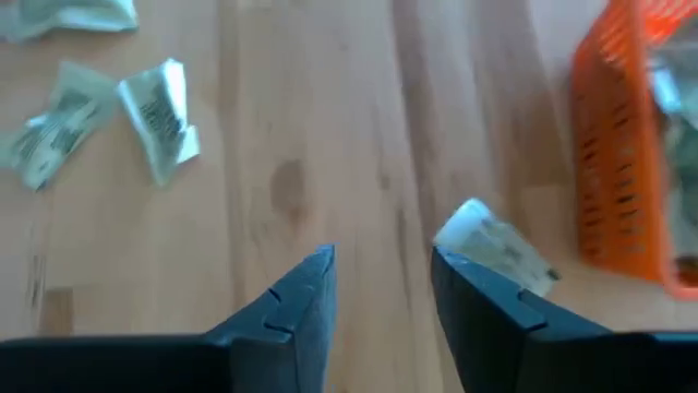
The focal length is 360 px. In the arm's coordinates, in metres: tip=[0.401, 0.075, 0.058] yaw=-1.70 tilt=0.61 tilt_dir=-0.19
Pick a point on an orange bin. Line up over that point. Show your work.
Orange bin: at (622, 163)
Going straight down, the gripper lands at: (370, 270)
Gap right in the image ≈ 0.108 m
Gap up in the image ≈ 0.045 m
Image right, in the arm's axes = (cos(yaw), sin(yaw)) = (cos(-1.70), sin(-1.70)) = (-0.129, -0.992)
Image up, in the arm's axes = (-sin(yaw), cos(yaw)) = (0.992, -0.129)
Move = gap right × image right + gap up × image up = 0.108 × (-0.129, -0.992) + 0.045 × (0.992, -0.129) = (0.031, -0.113) m
New position = tip + move = (0.401, 0.075) + (0.031, -0.113) = (0.432, -0.038) m
Length of the move = √(0.031² + (-0.113)²) = 0.117 m
Already lined up (within 0.02 m)? 0.117 ≥ 0.02, so no
